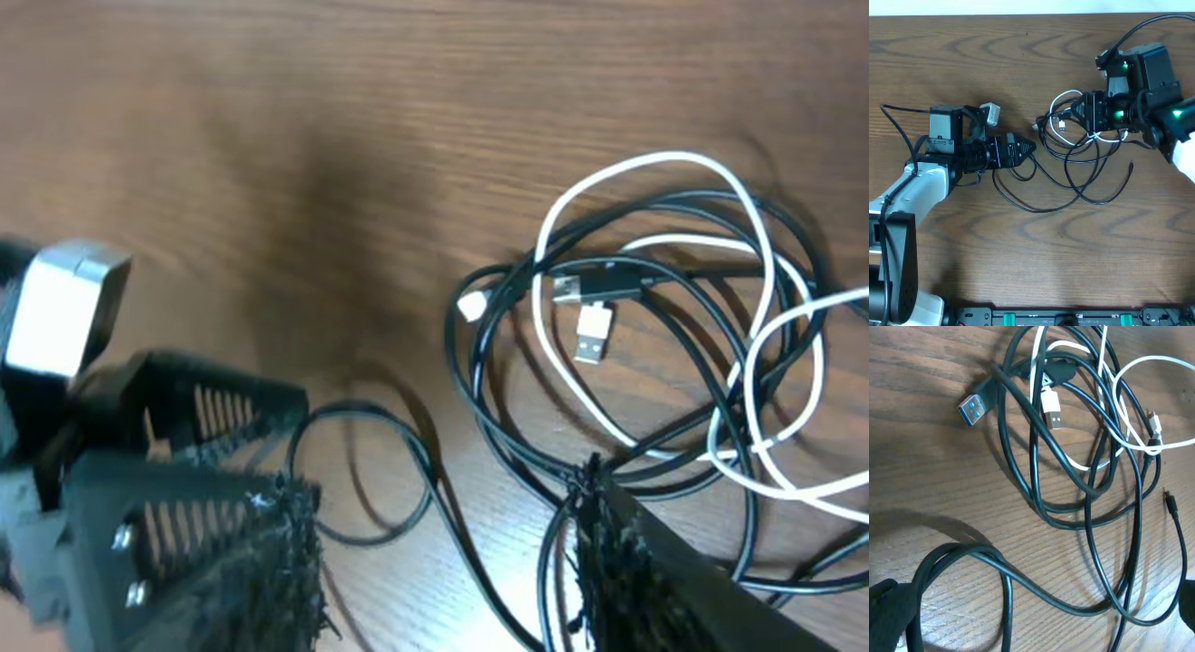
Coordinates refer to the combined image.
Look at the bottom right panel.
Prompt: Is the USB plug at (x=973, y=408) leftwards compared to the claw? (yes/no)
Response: yes

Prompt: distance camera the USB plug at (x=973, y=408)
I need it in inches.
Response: 6.4 inches

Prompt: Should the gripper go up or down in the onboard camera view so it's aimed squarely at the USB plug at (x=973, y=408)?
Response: up

